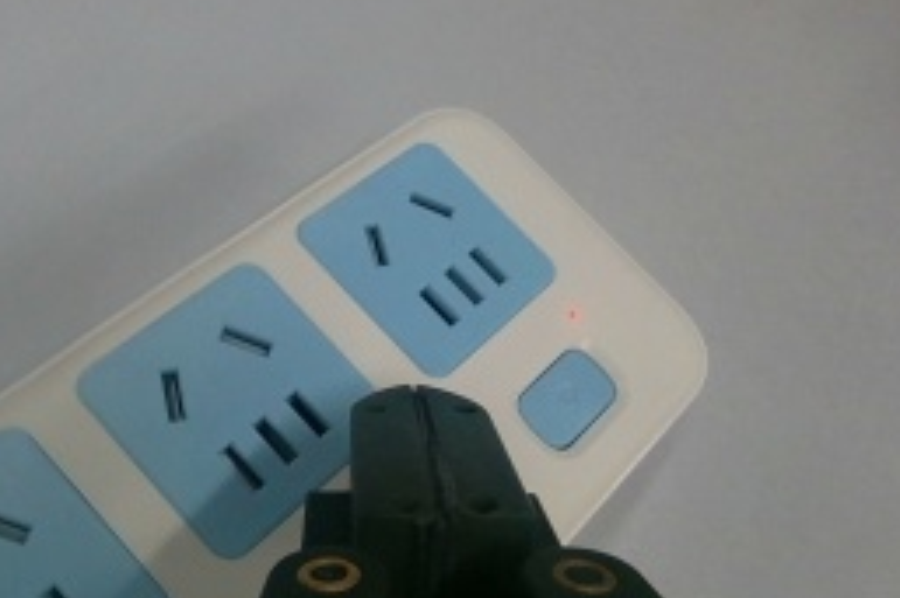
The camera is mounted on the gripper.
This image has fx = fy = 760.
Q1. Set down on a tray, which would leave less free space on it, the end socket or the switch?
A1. the end socket

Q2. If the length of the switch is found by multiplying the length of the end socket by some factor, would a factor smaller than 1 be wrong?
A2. no

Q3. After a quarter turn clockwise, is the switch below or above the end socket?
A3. below

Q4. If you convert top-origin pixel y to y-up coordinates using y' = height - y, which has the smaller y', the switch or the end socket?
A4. the switch

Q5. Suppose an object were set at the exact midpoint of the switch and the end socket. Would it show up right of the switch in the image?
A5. no

